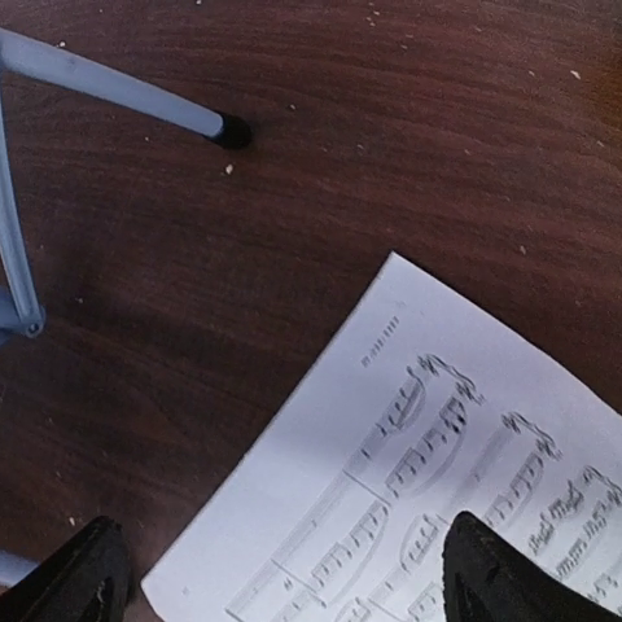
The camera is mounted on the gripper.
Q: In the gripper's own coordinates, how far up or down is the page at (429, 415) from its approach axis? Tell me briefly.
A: Go 2.7 cm down.
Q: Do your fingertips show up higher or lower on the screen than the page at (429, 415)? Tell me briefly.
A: The fingertips are lower in the picture.
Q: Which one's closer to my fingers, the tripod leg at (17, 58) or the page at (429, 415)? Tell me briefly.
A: It would be the page.
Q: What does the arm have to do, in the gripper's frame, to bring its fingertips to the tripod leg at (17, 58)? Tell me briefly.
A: Go 9.0 cm left, 11.9 cm up and 7.7 cm forward.
